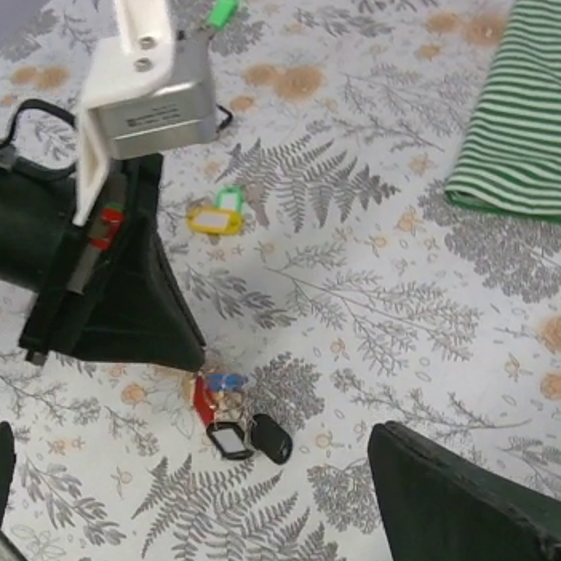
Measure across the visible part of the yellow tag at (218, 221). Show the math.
True size: about 4.7 cm
Edge pixels: (187, 217), (239, 224)
Size in pixels = sqrt((239 - 187)^2 + (224 - 217)^2) = 52 px
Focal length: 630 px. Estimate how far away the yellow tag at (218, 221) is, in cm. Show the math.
Depth = focal length * true size / size in pixels = 630 * 4.7 / 52 = 56.9 cm
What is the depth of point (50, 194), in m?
0.268
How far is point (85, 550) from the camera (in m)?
0.440
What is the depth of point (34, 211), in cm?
26.4
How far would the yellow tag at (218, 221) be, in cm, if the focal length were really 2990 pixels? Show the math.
Depth = focal length * true size / size in pixels = 2990 * 4.7 / 52 = 270.2 cm
